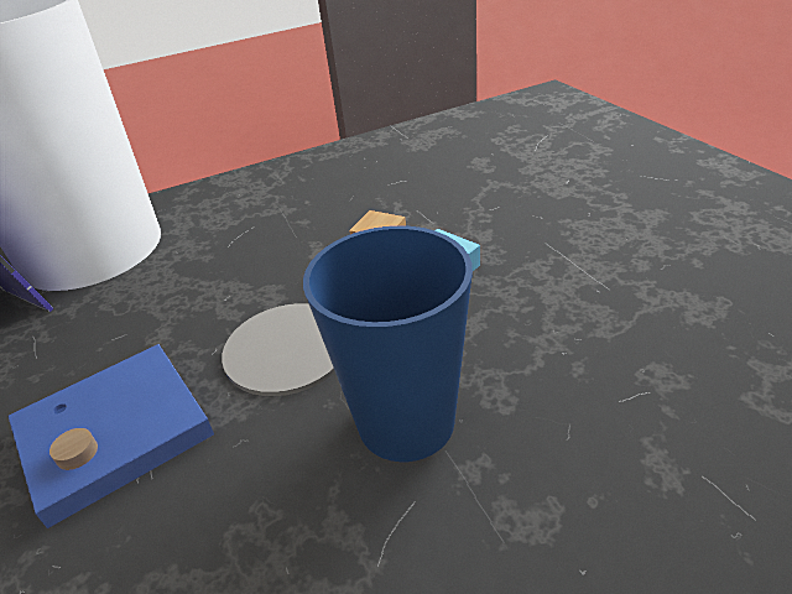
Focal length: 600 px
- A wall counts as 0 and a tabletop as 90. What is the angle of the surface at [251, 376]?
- 90°
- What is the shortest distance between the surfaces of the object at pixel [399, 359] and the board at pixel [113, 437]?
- 0.083 m
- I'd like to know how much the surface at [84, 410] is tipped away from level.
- 0°
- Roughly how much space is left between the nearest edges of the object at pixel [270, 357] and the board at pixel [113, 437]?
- 0.026 m
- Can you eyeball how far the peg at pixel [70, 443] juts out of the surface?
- 0.009 m
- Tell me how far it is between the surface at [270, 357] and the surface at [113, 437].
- 0.103 m
